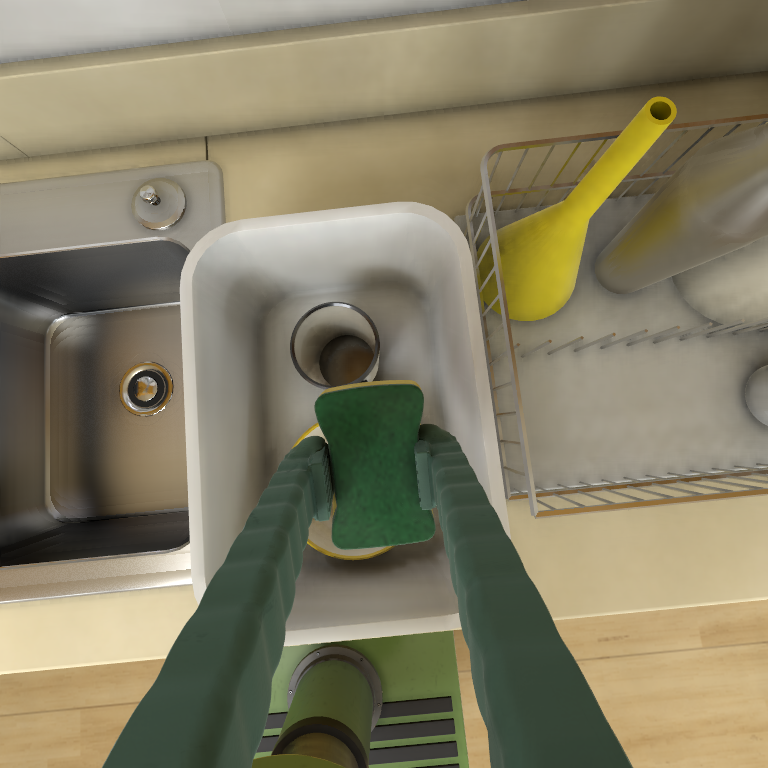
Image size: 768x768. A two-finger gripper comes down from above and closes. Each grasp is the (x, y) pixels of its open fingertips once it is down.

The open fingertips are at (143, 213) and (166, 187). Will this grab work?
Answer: Yes

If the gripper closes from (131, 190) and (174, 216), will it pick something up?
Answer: Yes

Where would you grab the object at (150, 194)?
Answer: [[143, 212], [167, 188]]

